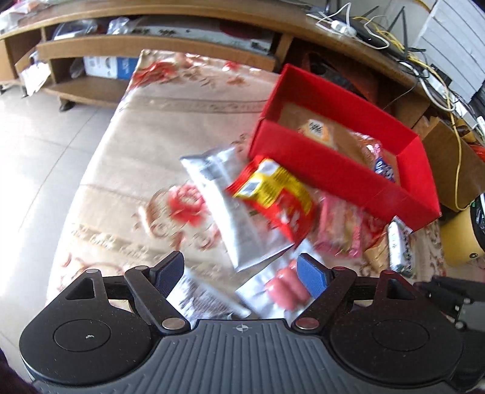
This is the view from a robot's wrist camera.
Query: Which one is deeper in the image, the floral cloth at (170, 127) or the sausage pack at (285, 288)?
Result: The floral cloth
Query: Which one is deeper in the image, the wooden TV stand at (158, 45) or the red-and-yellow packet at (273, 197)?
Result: The wooden TV stand
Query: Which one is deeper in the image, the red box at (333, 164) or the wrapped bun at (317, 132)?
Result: The wrapped bun
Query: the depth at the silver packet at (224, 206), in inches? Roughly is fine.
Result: 8 inches
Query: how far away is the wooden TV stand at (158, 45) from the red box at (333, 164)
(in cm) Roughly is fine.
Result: 40 centimeters
